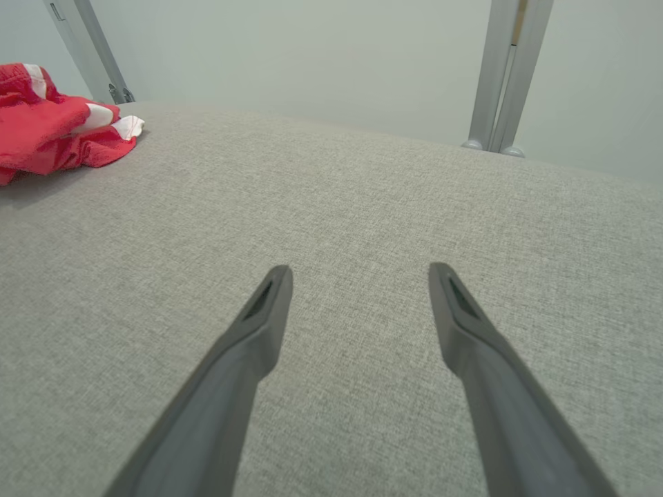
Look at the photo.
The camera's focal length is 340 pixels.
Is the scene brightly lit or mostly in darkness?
The scene is brightly and fairly evenly lit.

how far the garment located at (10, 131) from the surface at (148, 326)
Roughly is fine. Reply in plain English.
Straight line: 246 mm.

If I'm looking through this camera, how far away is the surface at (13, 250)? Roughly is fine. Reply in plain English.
The depth is 242 mm.

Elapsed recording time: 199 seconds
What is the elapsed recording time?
199 seconds

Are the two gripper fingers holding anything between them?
No, the space between the fingers is empty.

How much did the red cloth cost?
Can't tell from the photo

